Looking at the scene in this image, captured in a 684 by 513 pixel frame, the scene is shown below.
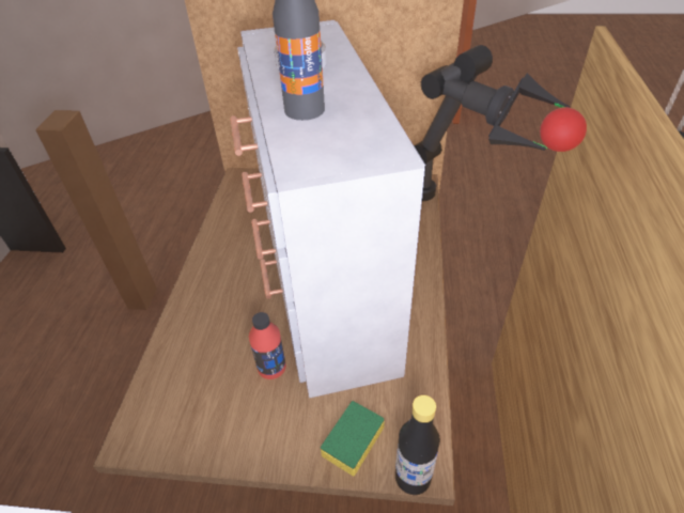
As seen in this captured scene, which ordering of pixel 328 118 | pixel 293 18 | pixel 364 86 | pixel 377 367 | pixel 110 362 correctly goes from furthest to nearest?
pixel 110 362 > pixel 377 367 > pixel 364 86 > pixel 328 118 > pixel 293 18

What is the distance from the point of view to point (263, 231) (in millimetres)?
1280

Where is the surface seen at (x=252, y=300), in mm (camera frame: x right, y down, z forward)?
(-196, 98, 1117)

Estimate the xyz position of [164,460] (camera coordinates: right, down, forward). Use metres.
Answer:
(-0.305, 0.348, 0.869)

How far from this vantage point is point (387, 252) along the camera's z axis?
2.371 ft

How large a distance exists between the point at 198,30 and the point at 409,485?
42.75 inches

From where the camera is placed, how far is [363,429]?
861mm

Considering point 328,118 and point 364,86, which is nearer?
point 328,118

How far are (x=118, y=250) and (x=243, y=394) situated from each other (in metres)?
1.36

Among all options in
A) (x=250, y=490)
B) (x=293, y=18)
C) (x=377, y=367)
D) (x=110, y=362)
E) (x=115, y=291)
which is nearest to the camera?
(x=293, y=18)

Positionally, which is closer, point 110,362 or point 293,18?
point 293,18

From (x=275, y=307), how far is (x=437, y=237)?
1.421ft

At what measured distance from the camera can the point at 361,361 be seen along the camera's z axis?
0.90 m

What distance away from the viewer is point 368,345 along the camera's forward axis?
34.27 inches

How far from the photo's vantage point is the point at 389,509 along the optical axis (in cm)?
168.4

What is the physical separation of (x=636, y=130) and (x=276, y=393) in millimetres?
815

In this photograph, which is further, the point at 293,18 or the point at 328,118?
the point at 328,118

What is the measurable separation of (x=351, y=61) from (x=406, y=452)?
0.63 m

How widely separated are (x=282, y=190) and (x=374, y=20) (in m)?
0.72

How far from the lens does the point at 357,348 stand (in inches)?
34.24

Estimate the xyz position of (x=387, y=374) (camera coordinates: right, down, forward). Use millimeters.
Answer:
(85, 221, 949)

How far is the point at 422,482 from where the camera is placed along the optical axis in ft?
2.56

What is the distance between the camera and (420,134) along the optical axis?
1344 millimetres
